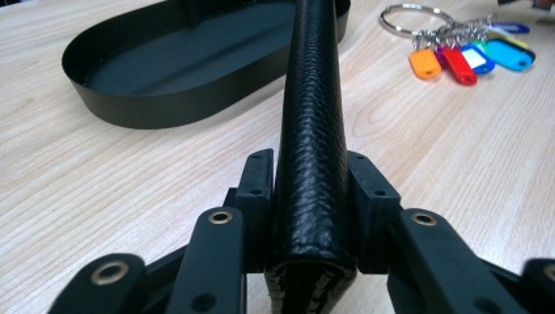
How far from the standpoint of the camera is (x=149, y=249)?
153 millimetres

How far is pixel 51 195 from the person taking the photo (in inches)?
6.83

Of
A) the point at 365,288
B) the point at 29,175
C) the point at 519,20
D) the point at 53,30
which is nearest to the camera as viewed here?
the point at 365,288

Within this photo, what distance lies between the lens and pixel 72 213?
0.542 feet

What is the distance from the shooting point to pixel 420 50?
29.0 centimetres

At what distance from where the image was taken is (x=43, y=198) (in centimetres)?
17.2

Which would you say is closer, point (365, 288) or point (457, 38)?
point (365, 288)

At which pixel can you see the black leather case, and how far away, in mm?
(313, 123), 91 mm

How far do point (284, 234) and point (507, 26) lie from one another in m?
0.413

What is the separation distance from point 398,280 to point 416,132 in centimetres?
17.2

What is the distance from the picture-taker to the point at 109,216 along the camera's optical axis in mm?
165

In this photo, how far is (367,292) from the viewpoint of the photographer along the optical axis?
0.140m

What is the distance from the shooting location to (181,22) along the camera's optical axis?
31.9 centimetres

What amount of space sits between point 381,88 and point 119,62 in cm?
24.9

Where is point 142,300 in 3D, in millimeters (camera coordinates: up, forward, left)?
(-29, 57, 27)

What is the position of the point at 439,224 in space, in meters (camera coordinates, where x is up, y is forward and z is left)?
(-0.016, 0.068, -0.039)

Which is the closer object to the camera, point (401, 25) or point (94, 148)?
point (94, 148)

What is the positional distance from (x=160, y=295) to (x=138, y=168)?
147mm
